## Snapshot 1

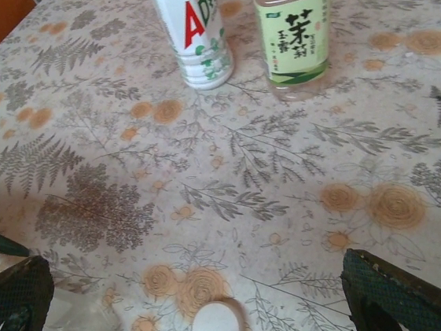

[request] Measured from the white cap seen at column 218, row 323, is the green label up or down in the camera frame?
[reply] up
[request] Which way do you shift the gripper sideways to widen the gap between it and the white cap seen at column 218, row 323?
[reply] left
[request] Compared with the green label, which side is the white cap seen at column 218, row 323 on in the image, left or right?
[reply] left
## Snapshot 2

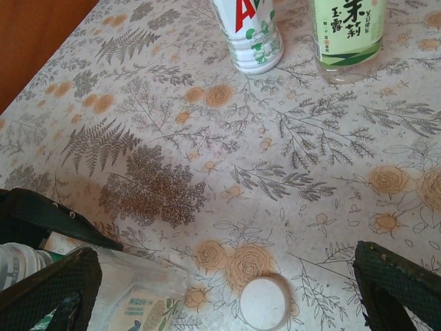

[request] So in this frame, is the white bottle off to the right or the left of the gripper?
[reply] right
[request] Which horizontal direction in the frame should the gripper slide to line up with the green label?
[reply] right
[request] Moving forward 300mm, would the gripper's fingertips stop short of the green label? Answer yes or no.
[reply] No.
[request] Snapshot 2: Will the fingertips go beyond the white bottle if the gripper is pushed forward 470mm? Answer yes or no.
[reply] Yes.
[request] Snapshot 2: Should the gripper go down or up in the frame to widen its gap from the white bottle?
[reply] down
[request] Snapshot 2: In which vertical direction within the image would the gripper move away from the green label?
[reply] down
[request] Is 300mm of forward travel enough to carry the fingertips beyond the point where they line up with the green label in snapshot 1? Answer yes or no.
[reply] Yes.
